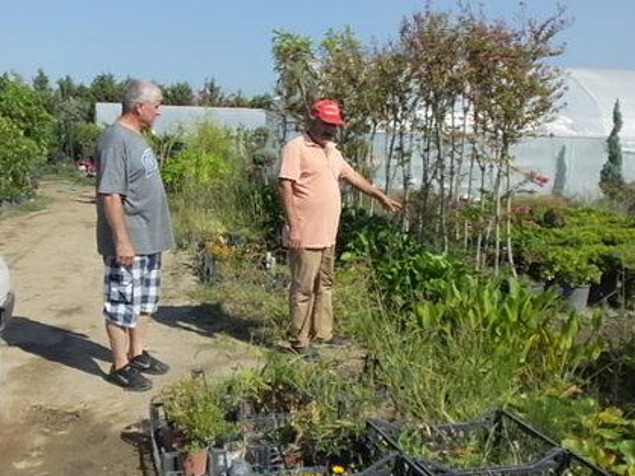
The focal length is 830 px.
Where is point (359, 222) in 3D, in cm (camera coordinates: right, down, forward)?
(42, -16, 816)

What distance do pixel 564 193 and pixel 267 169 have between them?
34.7ft

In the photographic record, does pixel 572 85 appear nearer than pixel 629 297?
No

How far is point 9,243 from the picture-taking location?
11617 millimetres

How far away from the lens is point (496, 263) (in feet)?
24.2

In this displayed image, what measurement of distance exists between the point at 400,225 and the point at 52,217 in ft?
28.0

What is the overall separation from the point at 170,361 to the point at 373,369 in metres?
2.04

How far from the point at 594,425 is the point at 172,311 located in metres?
4.53

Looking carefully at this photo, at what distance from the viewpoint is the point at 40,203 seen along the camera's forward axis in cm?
1723

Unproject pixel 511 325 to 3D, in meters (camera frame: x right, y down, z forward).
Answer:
(1.16, 0.52, 5.01)

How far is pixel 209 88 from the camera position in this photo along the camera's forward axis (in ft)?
130

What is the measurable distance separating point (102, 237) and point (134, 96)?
34.6 inches

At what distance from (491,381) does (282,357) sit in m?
1.15

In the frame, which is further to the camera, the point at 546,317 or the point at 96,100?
the point at 96,100

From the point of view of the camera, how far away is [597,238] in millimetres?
9106

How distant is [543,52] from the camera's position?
675 cm

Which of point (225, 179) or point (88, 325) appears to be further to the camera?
point (225, 179)

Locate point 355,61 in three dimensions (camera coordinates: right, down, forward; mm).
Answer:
(413, -1932, 9110)

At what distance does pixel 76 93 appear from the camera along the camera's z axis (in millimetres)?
40706

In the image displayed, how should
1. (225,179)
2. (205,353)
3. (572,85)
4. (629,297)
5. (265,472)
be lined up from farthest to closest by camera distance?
(572,85) → (225,179) → (629,297) → (205,353) → (265,472)

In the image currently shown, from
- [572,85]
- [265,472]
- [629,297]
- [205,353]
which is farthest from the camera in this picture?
[572,85]

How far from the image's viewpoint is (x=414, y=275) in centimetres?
628

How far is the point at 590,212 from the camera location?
11902 mm
